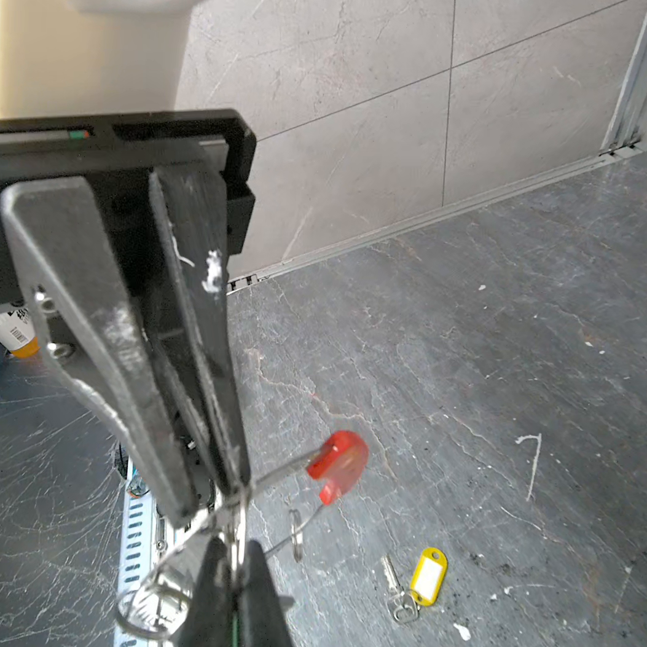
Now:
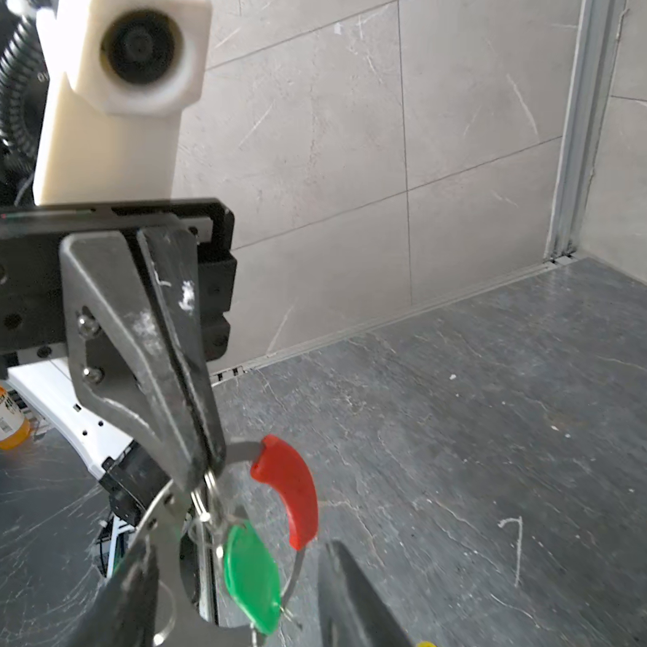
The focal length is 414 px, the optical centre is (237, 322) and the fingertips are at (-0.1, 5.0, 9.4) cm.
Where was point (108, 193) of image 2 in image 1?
[89, 105]
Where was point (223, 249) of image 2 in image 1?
[240, 180]
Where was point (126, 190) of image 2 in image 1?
[113, 101]
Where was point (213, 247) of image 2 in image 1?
[228, 178]
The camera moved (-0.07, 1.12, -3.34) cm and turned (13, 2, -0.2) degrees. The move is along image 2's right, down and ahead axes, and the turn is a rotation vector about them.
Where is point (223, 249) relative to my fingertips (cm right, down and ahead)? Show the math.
Same point in image 1: (240, 180)
Lens distortion: small, but non-square pixels can throw off triangulation
Depth by eye ≈ 18.4 cm
Right of the camera ≈ -0.6 cm
Down from the camera ≈ -3.0 cm
From the fingertips = (right, down, depth) − fingertips = (-0.6, -3.0, 18.4) − (-0.1, 5.0, 9.4) = (-0.5, -8.0, 9.0) cm
Between the fingers? no
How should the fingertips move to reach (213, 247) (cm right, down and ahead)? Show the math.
Same point in image 1: (228, 178)
Lens distortion: small, but non-square pixels can throw off triangulation
Depth by eye ≈ 18.3 cm
Right of the camera ≈ -1.1 cm
Down from the camera ≈ -3.1 cm
From the fingertips = (right, down, depth) − fingertips = (-1.1, -3.1, 18.3) − (-0.1, 5.0, 9.4) = (-1.0, -8.1, 8.9) cm
Between the fingers? no
